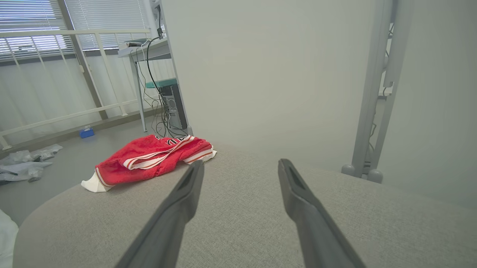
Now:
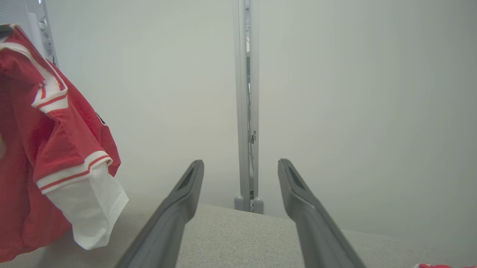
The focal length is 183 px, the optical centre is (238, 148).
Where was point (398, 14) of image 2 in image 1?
out of view
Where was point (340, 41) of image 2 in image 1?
out of view
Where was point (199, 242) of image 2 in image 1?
[342, 212]
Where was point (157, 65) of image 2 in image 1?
[264, 10]
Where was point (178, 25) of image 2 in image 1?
out of view
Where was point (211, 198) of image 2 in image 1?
[311, 165]
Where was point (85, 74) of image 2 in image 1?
[189, 33]
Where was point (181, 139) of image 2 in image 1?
[283, 97]
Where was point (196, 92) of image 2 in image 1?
[310, 38]
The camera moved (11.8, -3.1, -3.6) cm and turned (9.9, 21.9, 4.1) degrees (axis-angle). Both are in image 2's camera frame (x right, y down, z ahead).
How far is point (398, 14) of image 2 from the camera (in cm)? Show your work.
Same point in image 1: out of view, so can't triangulate
Depth ~ 41.5 cm
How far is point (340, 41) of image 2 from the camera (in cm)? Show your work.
Same point in image 1: out of view, so can't triangulate
Depth ~ 47.5 cm
